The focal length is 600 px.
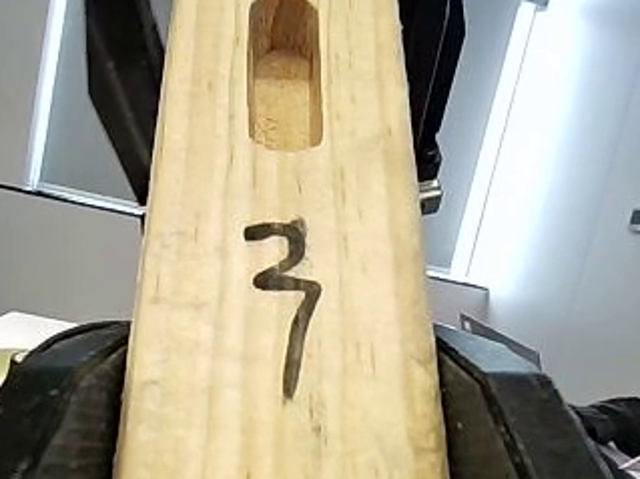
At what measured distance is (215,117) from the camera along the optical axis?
9.2cm

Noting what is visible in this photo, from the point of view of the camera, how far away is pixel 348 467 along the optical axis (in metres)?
0.068

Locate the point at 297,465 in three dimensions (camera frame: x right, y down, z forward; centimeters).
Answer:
(-0.3, 2.6, 6.8)

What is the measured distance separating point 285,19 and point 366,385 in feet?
0.213

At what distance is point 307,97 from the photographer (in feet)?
0.331

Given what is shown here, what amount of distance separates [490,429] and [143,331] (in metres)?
0.043

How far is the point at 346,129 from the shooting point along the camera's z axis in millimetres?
93

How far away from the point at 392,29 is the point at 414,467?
0.231 ft

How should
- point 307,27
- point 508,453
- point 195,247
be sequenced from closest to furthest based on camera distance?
point 508,453
point 195,247
point 307,27

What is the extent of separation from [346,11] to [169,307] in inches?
2.29

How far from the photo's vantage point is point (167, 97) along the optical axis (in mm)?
94

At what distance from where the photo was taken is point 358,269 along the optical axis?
0.268 feet

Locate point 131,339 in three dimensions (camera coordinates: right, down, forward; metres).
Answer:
(-0.024, 0.013, 0.076)

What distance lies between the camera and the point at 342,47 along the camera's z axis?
0.100 meters

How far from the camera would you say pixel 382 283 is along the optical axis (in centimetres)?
8.1

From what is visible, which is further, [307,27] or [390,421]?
[307,27]

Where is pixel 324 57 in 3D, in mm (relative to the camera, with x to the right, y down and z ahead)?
(1, -28, 98)

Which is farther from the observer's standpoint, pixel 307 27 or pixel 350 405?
pixel 307 27

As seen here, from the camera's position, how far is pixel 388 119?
9.5 centimetres

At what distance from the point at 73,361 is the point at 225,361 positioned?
0.73 inches

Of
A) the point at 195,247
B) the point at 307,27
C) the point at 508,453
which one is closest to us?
the point at 508,453

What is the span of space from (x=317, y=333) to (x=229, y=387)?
0.013 metres

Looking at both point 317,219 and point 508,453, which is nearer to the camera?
point 508,453
